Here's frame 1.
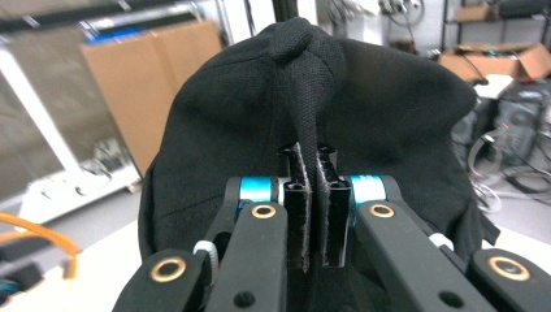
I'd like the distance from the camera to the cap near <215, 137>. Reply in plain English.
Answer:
Its depth is about 0.6 feet.
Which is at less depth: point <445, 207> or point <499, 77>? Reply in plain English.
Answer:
Pretty sure it's point <445, 207>.
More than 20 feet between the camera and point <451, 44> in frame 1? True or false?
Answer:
False.
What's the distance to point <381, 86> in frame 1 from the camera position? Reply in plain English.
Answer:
Roughly 0.5 feet.
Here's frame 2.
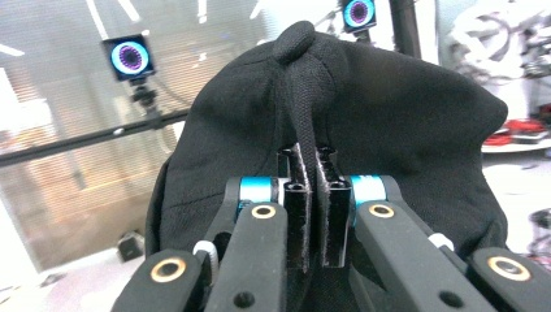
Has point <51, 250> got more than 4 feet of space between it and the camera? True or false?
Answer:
True.
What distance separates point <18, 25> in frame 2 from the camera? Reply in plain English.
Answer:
Depth: 4.4 feet.
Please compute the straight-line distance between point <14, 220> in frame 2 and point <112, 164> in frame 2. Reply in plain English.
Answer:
I'd say 2.6 feet.
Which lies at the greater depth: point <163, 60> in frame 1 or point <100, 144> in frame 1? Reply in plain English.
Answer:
I think point <100, 144> in frame 1.
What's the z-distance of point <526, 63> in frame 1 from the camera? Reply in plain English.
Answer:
Roughly 6.1 feet from the viewpoint.
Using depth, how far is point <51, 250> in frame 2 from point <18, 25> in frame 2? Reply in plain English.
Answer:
That's roughly 5.4 feet.
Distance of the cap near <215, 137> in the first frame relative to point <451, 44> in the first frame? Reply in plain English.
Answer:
I get 10.8 feet.
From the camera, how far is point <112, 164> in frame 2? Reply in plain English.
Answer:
Roughly 7.0 feet from the viewpoint.
